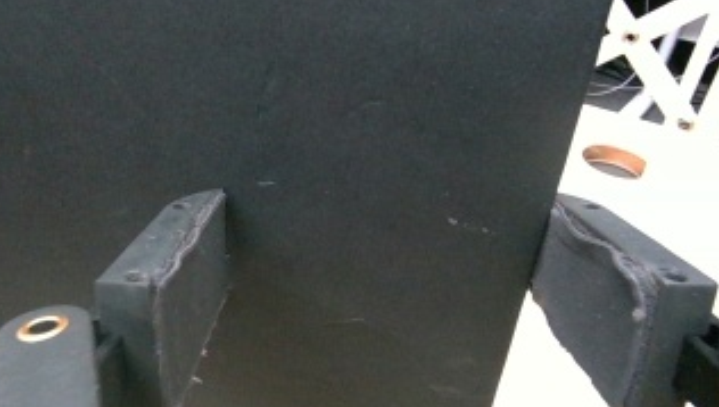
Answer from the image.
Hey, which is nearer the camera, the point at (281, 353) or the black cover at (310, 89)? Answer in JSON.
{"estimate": "black cover at (310, 89)"}

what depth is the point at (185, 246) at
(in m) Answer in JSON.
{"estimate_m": 0.070}

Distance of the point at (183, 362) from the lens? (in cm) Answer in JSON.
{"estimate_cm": 6.8}

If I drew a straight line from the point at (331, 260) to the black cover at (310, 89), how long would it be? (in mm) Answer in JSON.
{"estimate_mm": 34}

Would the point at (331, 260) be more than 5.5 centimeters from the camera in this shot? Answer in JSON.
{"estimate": true}

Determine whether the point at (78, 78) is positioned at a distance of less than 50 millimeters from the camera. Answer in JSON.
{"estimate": false}

